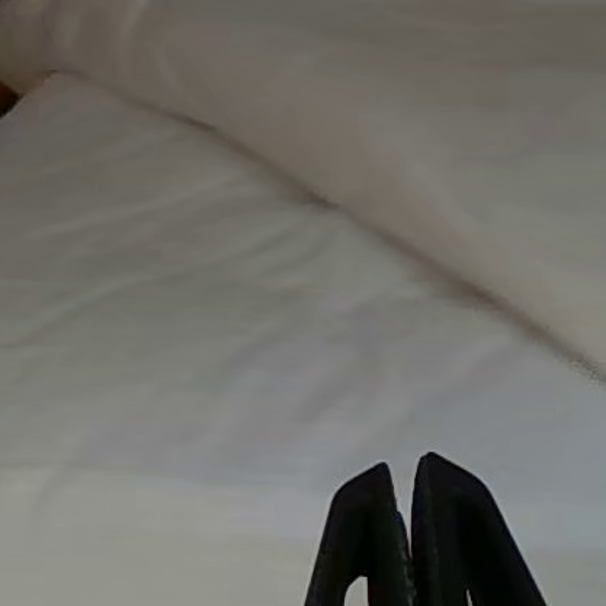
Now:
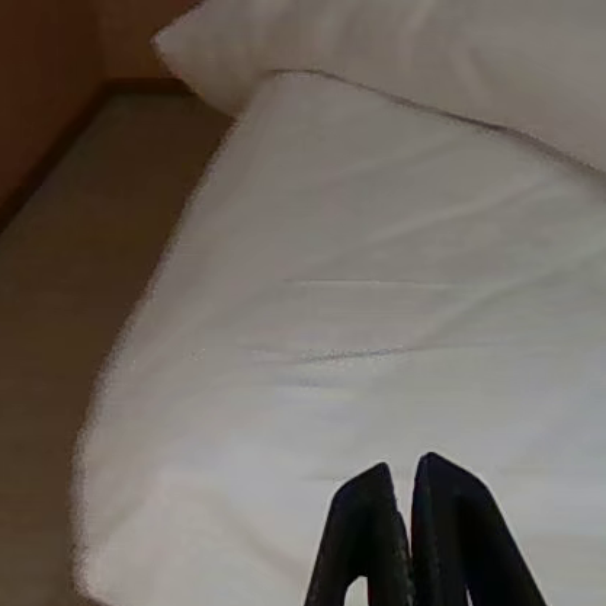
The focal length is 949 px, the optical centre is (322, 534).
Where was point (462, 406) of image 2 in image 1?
[50, 403]
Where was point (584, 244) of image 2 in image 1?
[232, 242]
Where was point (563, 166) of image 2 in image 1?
[255, 164]
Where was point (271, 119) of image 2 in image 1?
[11, 119]
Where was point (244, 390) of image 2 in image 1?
out of view
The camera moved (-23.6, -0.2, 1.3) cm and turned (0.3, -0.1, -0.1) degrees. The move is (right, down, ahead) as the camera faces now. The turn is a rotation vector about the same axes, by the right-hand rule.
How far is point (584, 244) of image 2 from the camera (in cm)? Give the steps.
Same point in image 1: (232, 242)
Lens distortion: small
With the camera's turn undone = (232, 242) rotated by (-0.3, 0.1, 0.1) degrees = (234, 247)
Disparity in x = 234 - 584 = -350 px
Pixels from centre = 234 - 322 = -88 px
Depth = (focal length * move right - pixels from centre * move ahead) / disparity = (949 * (-23.6) - (-88) * 1.3) / (-350) = (-22396.4 - (-114.4)) / (-350) = -22282 / (-350) = 63.7 cm
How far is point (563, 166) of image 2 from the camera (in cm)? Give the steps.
Same point in image 1: (255, 164)
Lens distortion: small
With the camera's turn undone = (255, 164) rotated by (-0.3, 0.1, 0.1) degrees = (257, 170)
Disparity in x = 257 - 563 = -306 px
Pixels from centre = 257 - 322 = -65 px
Depth = (focal length * move right - pixels from centre * move ahead) / disparity = (949 * (-23.6) - (-65) * 1.3) / (-306) = (-22396.4 - (-84.5)) / (-306) = -22311.9 / (-306) = 72.9 cm
